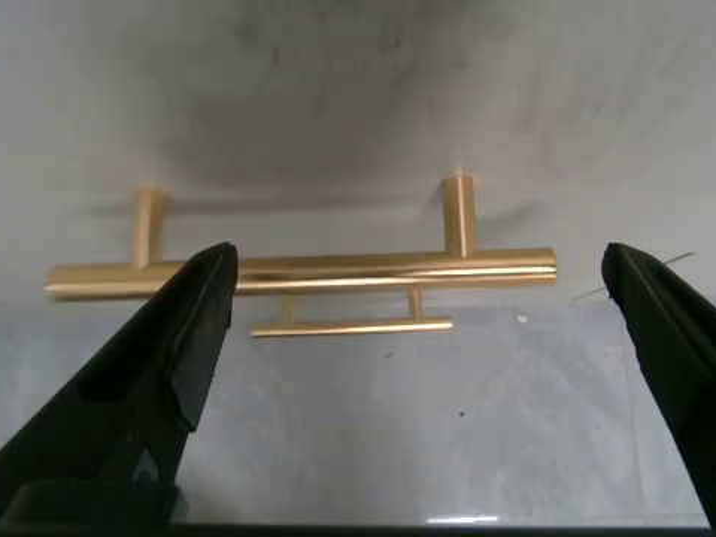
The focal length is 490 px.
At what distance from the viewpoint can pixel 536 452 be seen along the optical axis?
0.515 meters

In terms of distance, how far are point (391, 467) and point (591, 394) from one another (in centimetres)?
23.4

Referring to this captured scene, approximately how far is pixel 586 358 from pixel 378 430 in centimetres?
24.7

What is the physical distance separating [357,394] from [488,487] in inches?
6.76

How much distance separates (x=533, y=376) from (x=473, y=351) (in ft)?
0.234

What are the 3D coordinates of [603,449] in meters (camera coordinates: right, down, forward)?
(0.264, 0.195, 0.507)

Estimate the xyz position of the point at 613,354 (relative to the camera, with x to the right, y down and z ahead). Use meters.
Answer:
(0.287, 0.096, 0.529)

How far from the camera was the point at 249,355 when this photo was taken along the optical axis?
0.567 meters

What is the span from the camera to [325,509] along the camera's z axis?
1.725 ft

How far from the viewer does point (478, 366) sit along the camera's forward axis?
0.541 m

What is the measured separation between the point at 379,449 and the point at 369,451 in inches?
0.46

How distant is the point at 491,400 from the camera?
53.2cm

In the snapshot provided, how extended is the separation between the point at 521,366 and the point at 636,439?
0.466 ft

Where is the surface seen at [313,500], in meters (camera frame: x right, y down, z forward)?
(-0.048, 0.251, 0.529)

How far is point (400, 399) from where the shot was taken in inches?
21.34

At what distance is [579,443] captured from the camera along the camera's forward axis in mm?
512

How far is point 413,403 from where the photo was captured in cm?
54.0

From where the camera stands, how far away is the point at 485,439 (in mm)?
524
